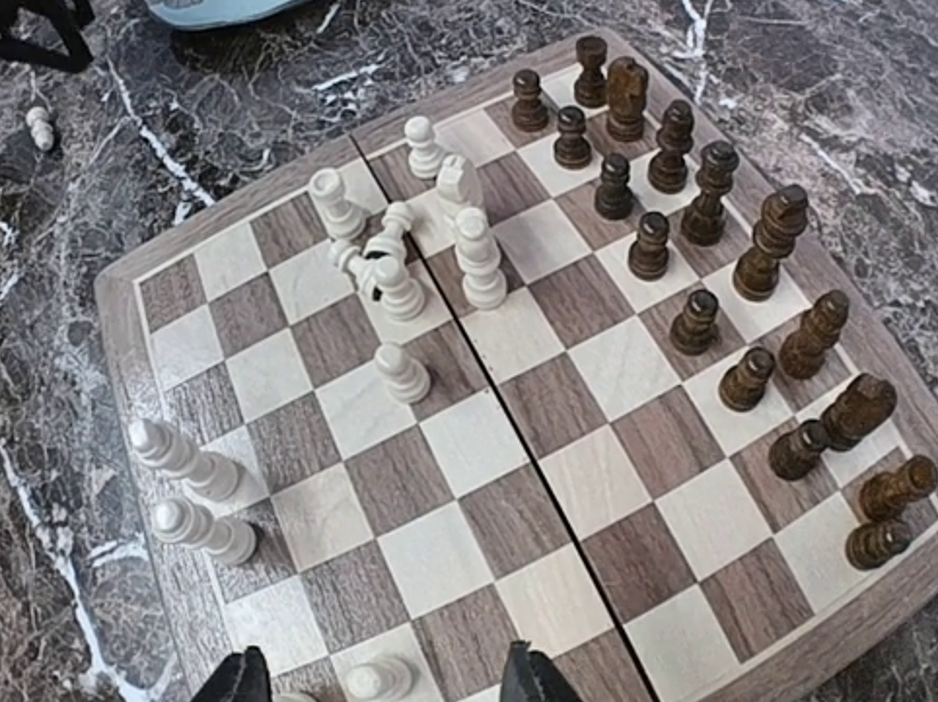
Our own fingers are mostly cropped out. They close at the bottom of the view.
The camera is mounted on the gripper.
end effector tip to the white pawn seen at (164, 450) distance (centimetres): 12.6
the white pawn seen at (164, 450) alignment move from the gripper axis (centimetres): left: 6.9, down: 2.8
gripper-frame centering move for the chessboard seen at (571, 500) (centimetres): right: 6.0, down: 4.7
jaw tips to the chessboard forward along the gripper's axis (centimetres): 10.3
